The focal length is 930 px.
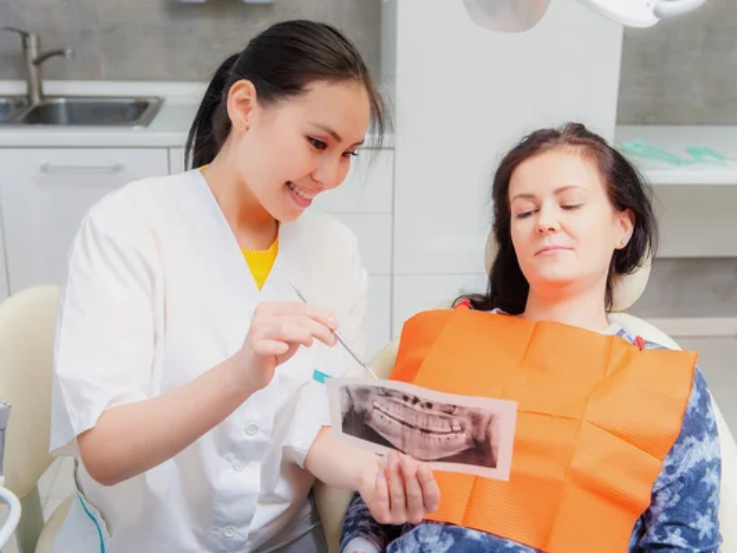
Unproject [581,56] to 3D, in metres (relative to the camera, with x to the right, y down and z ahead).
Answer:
(0.65, -0.68, 2.84)

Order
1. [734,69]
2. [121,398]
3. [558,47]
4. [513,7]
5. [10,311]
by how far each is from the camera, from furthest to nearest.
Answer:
[734,69] > [558,47] > [10,311] > [121,398] > [513,7]

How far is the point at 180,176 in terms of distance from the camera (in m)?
1.44

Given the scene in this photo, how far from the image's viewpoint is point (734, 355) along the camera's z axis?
11.5 ft

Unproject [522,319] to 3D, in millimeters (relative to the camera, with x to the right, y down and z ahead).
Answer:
(267, 74, 1602)

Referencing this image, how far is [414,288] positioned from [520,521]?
1747mm

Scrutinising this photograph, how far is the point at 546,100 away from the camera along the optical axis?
287cm

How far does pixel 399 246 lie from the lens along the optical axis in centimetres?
300

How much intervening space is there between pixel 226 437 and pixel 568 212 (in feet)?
2.16

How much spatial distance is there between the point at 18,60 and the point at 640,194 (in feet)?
8.09

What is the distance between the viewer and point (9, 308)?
4.83 ft

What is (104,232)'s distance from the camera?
131 centimetres

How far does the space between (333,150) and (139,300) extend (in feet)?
1.13

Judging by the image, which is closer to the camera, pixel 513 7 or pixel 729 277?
pixel 513 7

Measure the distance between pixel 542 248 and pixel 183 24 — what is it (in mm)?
2183

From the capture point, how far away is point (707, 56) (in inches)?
135

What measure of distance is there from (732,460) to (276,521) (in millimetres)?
717

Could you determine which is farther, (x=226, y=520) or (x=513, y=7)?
(x=226, y=520)

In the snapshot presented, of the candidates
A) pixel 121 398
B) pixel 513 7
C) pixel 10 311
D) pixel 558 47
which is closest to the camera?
pixel 513 7

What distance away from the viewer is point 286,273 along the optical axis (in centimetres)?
146

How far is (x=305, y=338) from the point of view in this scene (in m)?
1.09

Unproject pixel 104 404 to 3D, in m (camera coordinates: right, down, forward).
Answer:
(-0.34, 0.17, 1.21)

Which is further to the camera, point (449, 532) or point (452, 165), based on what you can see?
point (452, 165)
